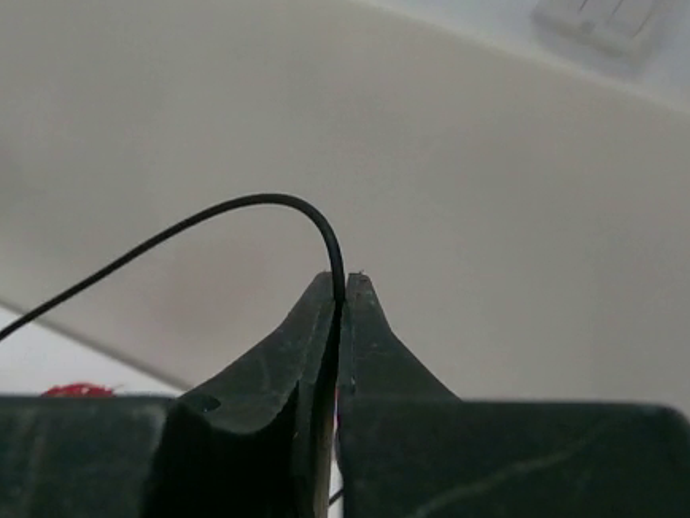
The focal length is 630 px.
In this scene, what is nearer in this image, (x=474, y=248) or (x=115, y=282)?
(x=474, y=248)

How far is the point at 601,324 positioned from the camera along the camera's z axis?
556mm

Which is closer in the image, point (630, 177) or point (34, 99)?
point (630, 177)

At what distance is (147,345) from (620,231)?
0.54 metres

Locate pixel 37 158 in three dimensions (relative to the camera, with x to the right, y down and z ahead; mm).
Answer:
(-318, -105, 647)

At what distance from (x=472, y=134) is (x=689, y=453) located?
0.48 metres

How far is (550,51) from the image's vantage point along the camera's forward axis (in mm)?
475

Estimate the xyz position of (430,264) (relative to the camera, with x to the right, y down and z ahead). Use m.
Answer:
(0.079, 0.004, 0.576)

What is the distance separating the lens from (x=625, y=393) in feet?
1.94

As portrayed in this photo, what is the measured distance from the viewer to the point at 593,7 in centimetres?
45.3

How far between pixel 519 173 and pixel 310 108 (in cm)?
18.3

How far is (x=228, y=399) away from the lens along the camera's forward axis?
77 mm

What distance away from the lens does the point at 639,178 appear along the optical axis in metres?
0.47

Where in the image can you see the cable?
[162, 237]

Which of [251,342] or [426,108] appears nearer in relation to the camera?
[426,108]

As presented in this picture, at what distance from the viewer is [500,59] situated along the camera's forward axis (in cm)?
45.9

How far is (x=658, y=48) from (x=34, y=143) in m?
0.59

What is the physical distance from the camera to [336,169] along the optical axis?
21.68 inches
